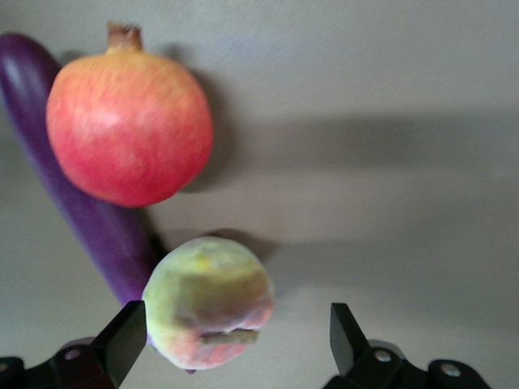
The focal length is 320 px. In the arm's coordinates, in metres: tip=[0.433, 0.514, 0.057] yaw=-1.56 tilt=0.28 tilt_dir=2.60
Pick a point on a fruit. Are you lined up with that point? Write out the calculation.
Fruit: at (208, 297)
Where the gripper would land: (243, 299)
Error right in the image ≈ -0.018 m
Error up in the image ≈ 0.004 m
Image right, in the arm's axes = (cos(yaw), sin(yaw)) = (cos(-1.56), sin(-1.56)) = (0.011, -1.000)
Image up, in the arm's axes = (-sin(yaw), cos(yaw)) = (1.000, 0.011)
Move = error right × image right + error up × image up = -0.018 × (0.011, -1.000) + 0.004 × (1.000, 0.011) = (0.004, 0.018) m
New position = tip + move = (0.433, 0.514) + (0.004, 0.018) = (0.437, 0.532) m
Distance to move = √(0.004² + 0.018²) = 0.018 m
Lined up (within 0.02 m)? 0.018 < 0.02, so yes
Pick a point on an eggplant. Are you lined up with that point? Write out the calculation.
Eggplant: at (109, 230)
Where the gripper would land: (243, 299)
Error right in the image ≈ -0.089 m
Error up in the image ≈ 0.025 m
Image right, in the arm's axes = (cos(yaw), sin(yaw)) = (cos(-1.56), sin(-1.56)) = (0.011, -1.000)
Image up, in the arm's axes = (-sin(yaw), cos(yaw)) = (1.000, 0.011)
Move = error right × image right + error up × image up = -0.089 × (0.011, -1.000) + 0.025 × (1.000, 0.011) = (0.024, 0.089) m
New position = tip + move = (0.433, 0.514) + (0.024, 0.089) = (0.457, 0.603) m
Distance to move = √(0.024² + 0.089²) = 0.092 m
Lined up (within 0.02 m)? 0.092 ≥ 0.02, so no
